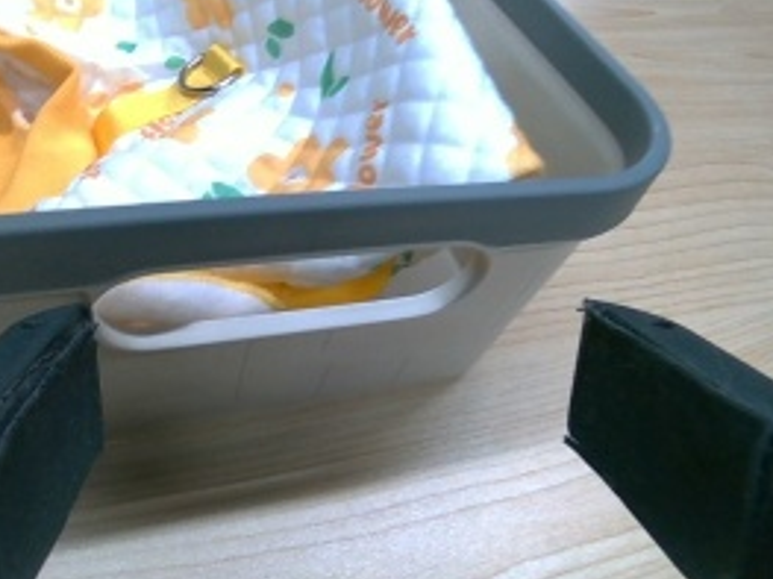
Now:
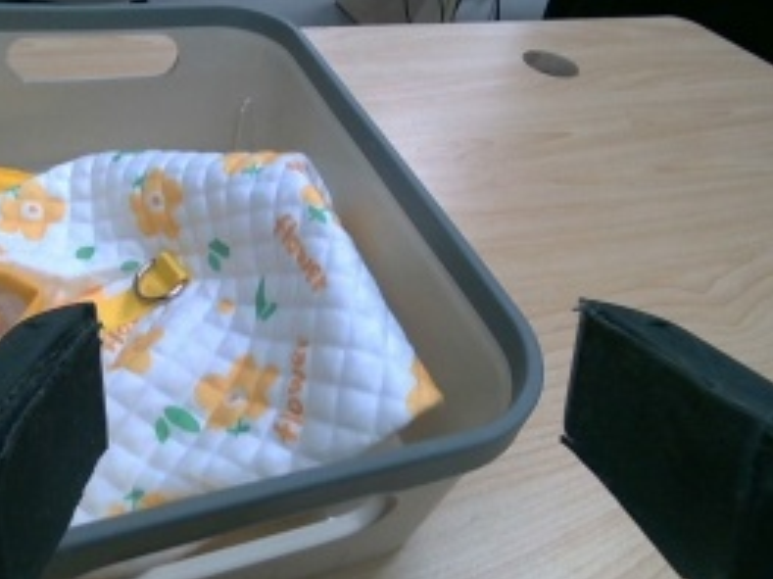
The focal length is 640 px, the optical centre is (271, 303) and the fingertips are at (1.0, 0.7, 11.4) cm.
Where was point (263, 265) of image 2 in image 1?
[334, 36]
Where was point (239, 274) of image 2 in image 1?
[303, 54]
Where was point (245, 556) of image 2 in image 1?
[303, 323]
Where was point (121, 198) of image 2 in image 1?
out of view
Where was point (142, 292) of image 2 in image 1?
[189, 84]
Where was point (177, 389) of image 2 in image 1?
[228, 165]
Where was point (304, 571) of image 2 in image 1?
[357, 381]
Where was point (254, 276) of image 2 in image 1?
[322, 52]
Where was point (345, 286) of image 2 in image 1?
[437, 36]
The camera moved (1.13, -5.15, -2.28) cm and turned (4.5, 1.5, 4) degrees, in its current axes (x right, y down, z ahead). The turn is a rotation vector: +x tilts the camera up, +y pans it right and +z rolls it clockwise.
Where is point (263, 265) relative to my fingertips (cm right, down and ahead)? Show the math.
Same point in image 1: (334, 36)
Lens distortion: small
With the camera's turn undone = (334, 36) rotated by (-4.5, -1.5, -4) degrees = (299, 91)
Shift in y = 91 - 265 = -174 px
Pixels from centre = 91 - 303 = -212 px
Depth = (focal length * move down - pixels from centre * move ahead) / shift = (640 * (-5.15) - (-212) * (-2.28)) / (-174) = (-3296 - 483.36) / (-174) = -3779.36 / (-174) = 21.7 cm
Right of the camera = (x - centre x) * depth / focal length = (263 - 271) * 21.7 / 640 = -0.3 cm
Down from the camera = (y - centre y) * depth / focal length = (265 - 303) * 21.7 / 640 = -1.3 cm
Offset = (right, down, depth) - fingertips = (-0.3, -1.3, 21.7) - (1.0, 0.7, 11.4) = (-1.3, -2.0, 10.3) cm
Would closing now pinch that exact spot? no
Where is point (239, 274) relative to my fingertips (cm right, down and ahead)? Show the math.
Same point in image 1: (303, 54)
Lens distortion: small
With the camera's turn undone = (303, 54) rotated by (-4.5, -1.5, -4) degrees = (270, 109)
Shift in y = 109 - 274 = -165 px
Pixels from centre = 109 - 303 = -194 px
Depth = (focal length * move down - pixels from centre * move ahead) / shift = (640 * (-5.15) - (-194) * (-2.28)) / (-165) = (-3296 - 442.32) / (-165) = -3738.32 / (-165) = 22.7 cm
Right of the camera = (x - centre x) * depth / focal length = (239 - 271) * 22.7 / 640 = -1.1 cm
Down from the camera = (y - centre y) * depth / focal length = (274 - 303) * 22.7 / 640 = -1.0 cm
Offset = (right, down, depth) - fingertips = (-1.1, -1.0, 22.7) - (1.0, 0.7, 11.4) = (-2.1, -1.7, 11.3) cm
Would closing now pinch that exact spot? no
